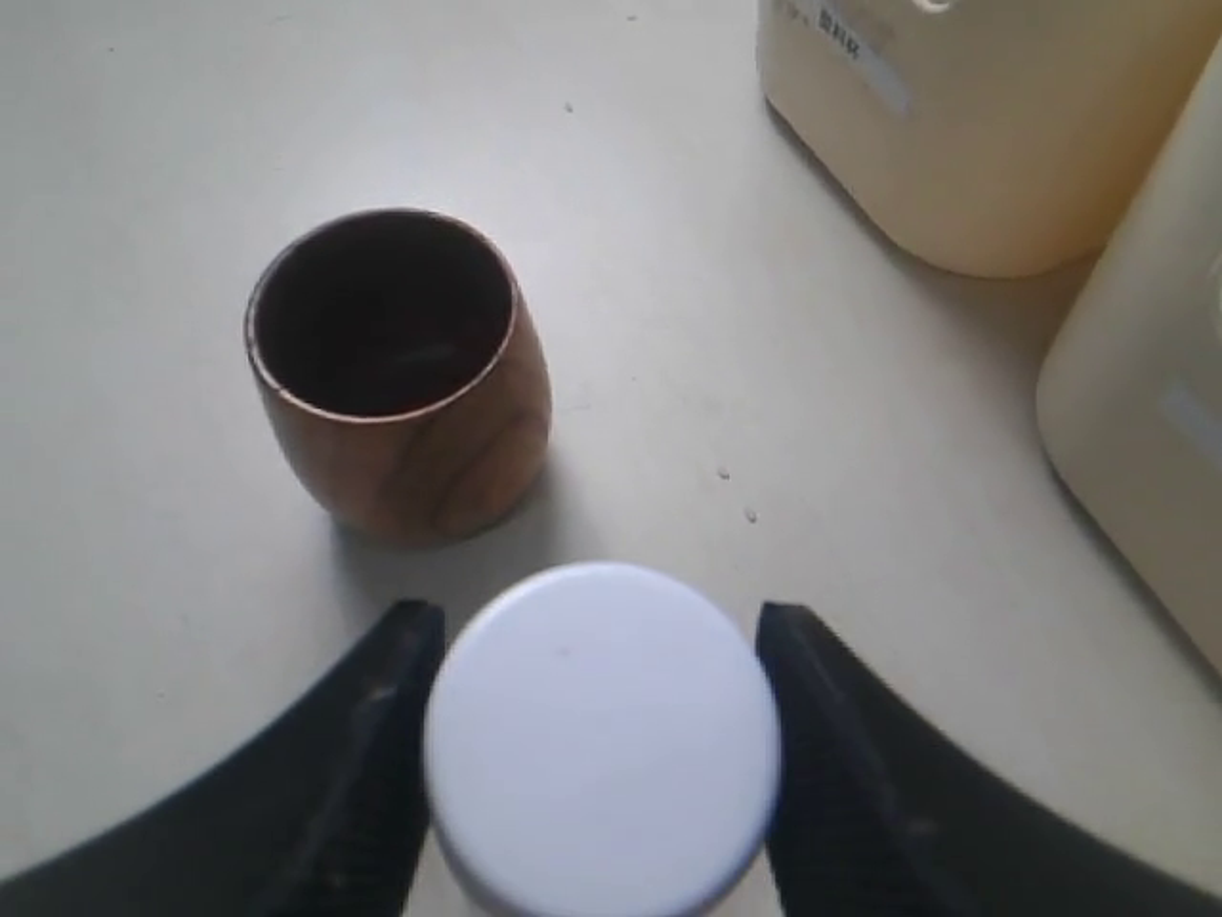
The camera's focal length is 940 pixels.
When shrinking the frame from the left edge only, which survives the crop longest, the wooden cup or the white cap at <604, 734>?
the white cap
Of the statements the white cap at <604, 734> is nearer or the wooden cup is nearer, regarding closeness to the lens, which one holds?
the white cap is nearer
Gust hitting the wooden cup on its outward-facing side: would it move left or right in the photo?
right
